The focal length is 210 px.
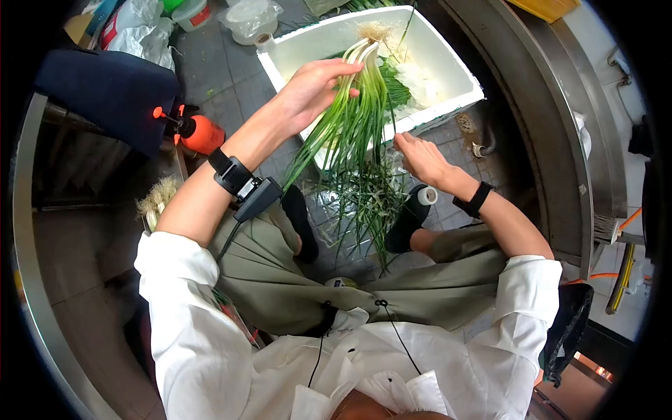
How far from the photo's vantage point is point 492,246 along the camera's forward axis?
0.302 metres

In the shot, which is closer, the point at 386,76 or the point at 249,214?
the point at 249,214

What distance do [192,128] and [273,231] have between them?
1.741 feet

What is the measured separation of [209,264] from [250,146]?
15.9 centimetres

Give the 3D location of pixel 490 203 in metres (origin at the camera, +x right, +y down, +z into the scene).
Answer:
(0.257, -0.010, 0.281)

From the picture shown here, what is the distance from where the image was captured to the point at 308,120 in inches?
10.06

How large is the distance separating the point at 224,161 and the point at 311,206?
1.921 feet

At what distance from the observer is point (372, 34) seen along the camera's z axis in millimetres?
201

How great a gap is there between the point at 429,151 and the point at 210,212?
38.5 centimetres

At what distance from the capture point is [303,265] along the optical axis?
2.654 ft

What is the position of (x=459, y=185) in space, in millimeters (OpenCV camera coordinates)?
(221, -43, 326)

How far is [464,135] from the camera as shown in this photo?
82.8 cm

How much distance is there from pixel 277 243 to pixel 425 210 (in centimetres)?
58.2

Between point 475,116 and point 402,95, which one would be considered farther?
point 475,116

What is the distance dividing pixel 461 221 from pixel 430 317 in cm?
51.1

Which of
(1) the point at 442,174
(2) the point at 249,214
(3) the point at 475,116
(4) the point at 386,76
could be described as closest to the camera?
(2) the point at 249,214

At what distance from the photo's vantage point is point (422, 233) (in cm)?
59.9

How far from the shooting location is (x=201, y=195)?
208 mm

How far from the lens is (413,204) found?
0.765 m

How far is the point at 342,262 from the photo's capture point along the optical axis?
2.677 feet

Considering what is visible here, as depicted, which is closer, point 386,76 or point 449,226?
point 386,76

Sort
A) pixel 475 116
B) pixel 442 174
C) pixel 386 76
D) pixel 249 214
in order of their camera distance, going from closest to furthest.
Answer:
pixel 249 214 < pixel 442 174 < pixel 386 76 < pixel 475 116

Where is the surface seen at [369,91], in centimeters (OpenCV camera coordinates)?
(5.7, -18.9, 30.2)
